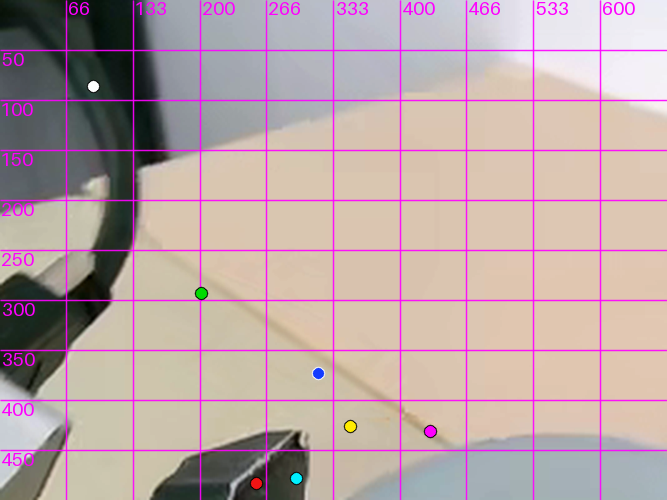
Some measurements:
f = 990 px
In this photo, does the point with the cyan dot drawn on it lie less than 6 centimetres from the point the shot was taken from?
no
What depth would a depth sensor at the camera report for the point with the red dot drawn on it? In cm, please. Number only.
8
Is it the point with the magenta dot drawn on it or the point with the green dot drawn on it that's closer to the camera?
point with the magenta dot drawn on it
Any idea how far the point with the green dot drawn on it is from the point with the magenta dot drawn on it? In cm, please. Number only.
17
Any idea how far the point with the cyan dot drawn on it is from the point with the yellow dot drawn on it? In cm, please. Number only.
33
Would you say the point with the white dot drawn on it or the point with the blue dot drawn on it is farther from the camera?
point with the blue dot drawn on it
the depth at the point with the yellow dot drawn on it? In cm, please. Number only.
42
